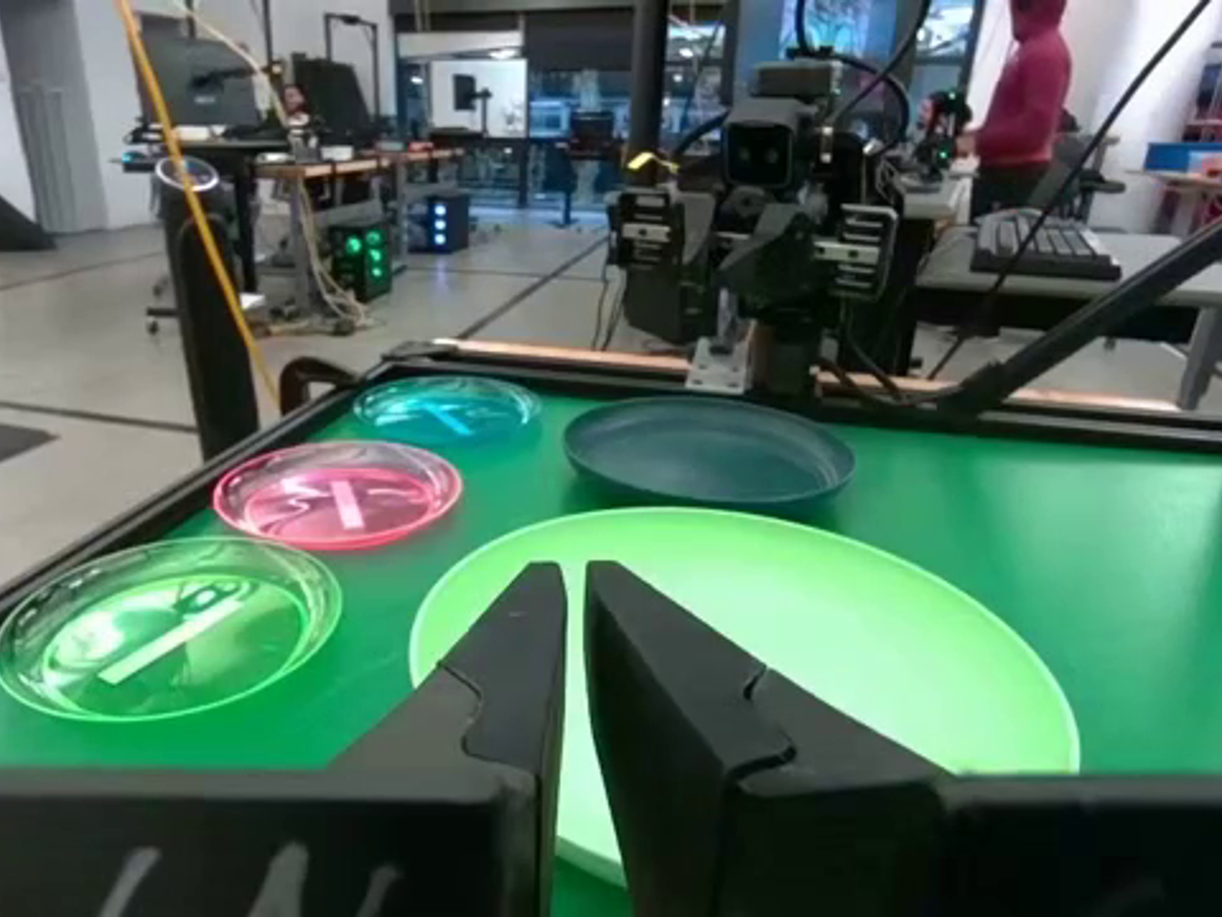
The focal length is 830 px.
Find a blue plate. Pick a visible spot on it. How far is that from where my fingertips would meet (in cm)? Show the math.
Where the fingertips would meet: at (572, 611), depth ≈ 11.0 cm
Blue plate: at (711, 454), depth ≈ 60.1 cm
Forward = object depth - fingertip depth = 60.1 - 11.0 = 49.1 cm
Right of the fingertips ≈ 14.7 cm
Down from the fingertips ≈ -2.8 cm
Total distance = √(forward² + right² + down²) = √(49.1² + 14.7² + (-2.8)²) = 51.3 cm
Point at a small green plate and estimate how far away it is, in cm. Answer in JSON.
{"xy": [179, 622], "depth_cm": 40.8}
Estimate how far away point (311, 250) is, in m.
4.29
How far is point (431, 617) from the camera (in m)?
0.36
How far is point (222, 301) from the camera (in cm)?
155.4
